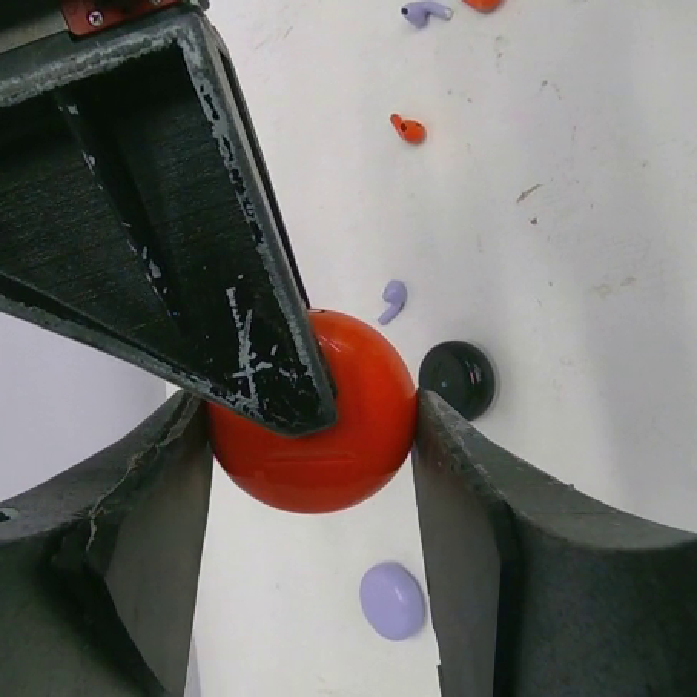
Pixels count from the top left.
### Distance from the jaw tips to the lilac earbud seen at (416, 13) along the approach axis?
30.7 cm.

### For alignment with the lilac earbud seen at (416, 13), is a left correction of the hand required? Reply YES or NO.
NO.

